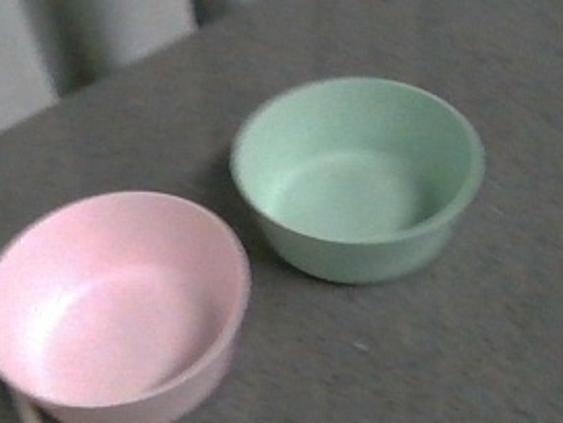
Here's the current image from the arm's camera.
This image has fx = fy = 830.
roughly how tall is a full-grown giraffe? about 5 metres
What distance separates the pink bowl located at x=110, y=308 from the green bowl located at x=355, y=178 (millimeters)? Leave out the unit. 151
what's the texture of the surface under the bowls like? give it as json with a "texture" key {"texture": "dark grey with a fine mottled, speckled look"}
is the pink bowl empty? yes, there's nothing inside the pink bowl.
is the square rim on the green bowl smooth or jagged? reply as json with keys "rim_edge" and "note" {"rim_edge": "smooth", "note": "the green bowl's rim is round, not square"}
